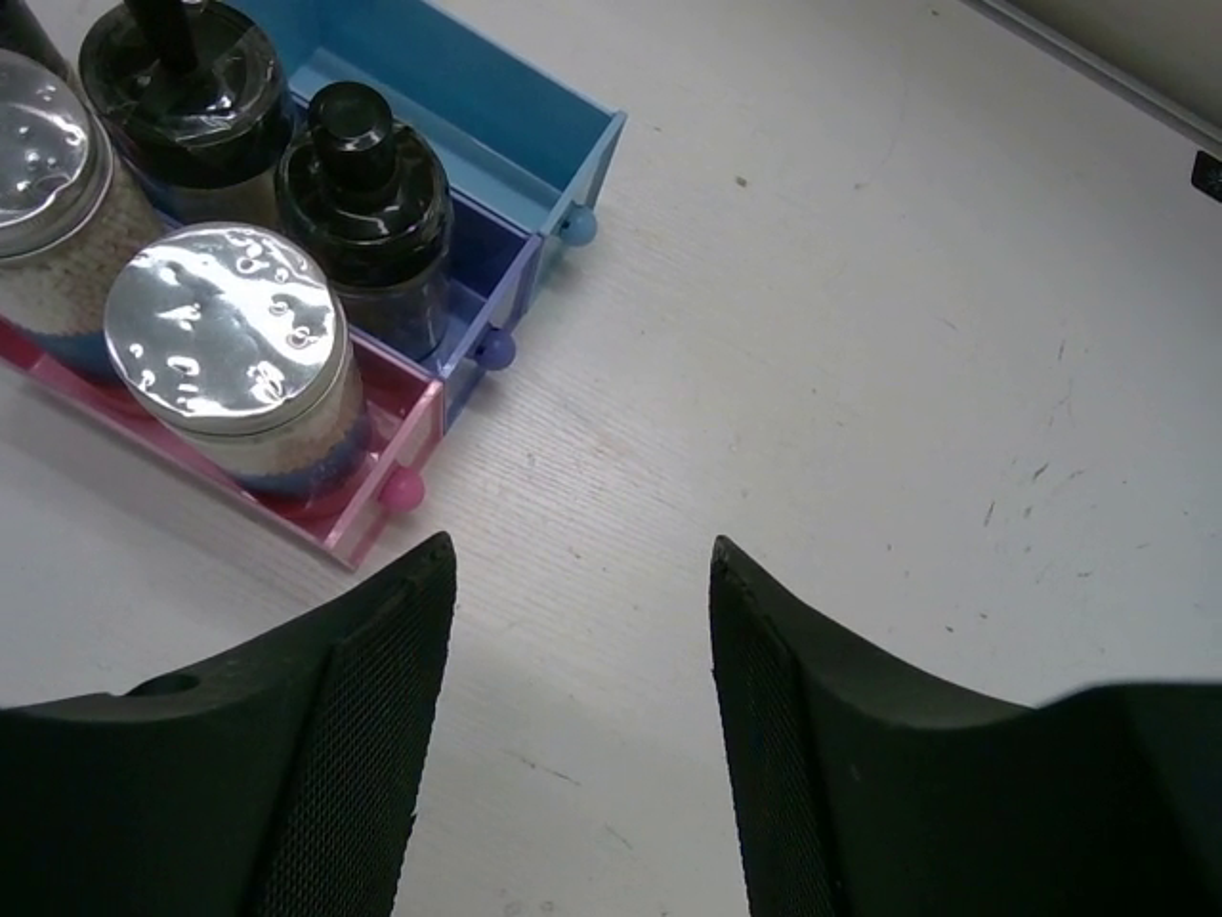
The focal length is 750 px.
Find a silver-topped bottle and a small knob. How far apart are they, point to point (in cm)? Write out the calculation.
Silver-topped bottle: at (226, 329), depth ≈ 19.3 cm
Small knob: at (350, 113), depth ≈ 22.5 cm
Difference across the image ≈ 7.4 cm
Depth difference = 22.5 - 19.3 = 3.2 cm
Distance = sqrt(difference across the image^2 + depth difference^2) = sqrt(7.4^2 + 3.2^2) = 8.1 cm
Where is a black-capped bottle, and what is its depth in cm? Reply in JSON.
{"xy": [363, 190], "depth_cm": 24.2}
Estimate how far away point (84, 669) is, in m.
0.30
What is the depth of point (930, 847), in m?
0.05
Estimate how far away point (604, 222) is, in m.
0.40
